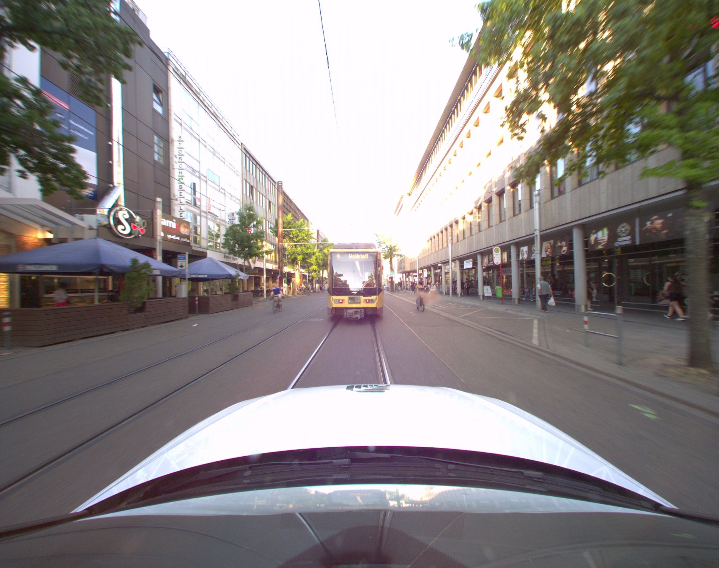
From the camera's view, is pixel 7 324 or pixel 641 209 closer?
pixel 7 324

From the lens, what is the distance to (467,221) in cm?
2380

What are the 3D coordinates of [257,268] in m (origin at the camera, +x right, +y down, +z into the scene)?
(-11.84, -1.57, 29.71)

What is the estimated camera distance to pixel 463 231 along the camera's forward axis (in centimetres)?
2549

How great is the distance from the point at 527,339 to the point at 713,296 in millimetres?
8495

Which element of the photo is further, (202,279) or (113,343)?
(202,279)

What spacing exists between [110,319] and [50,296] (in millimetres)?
5944

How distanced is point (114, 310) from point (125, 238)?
5285 millimetres

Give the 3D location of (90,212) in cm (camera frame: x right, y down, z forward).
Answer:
(-1370, -346, 1345)

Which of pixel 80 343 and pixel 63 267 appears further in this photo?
pixel 63 267

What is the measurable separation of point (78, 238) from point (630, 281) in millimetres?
24826

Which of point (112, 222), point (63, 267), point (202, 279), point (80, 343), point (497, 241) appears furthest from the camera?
point (202, 279)

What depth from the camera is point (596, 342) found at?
6684 millimetres

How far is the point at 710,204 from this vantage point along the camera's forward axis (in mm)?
9059

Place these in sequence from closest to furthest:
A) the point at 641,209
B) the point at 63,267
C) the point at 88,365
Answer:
the point at 88,365 < the point at 63,267 < the point at 641,209

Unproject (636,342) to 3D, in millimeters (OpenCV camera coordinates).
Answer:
(6579, 1439, 6499)

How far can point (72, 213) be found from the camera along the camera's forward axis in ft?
41.4

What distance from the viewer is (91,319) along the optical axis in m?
8.23

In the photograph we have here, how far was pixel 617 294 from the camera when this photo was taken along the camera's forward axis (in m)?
13.4

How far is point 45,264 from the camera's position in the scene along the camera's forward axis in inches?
342

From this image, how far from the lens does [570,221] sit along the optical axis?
39.1ft

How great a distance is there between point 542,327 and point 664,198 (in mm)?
5254

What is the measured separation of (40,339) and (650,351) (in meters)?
14.6
